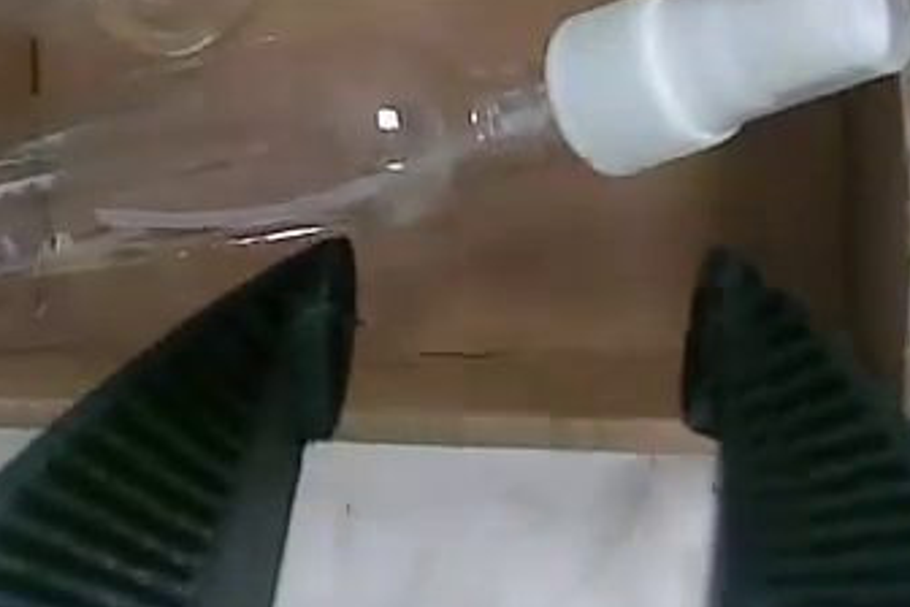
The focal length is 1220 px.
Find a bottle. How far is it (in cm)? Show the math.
Location: (277, 142)
Opposite edges: (395, 41), (427, 214)
Apparent size = √((427 - 395)² + (214 - 41)²) = 176 px
Physical size ≈ 3.2 cm
Depth = focal length × physical size / apparent size = 1220 × 3.2 / 176 = 22.2 cm
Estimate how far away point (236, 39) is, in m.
0.23
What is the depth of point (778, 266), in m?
0.20
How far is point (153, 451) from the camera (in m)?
0.10
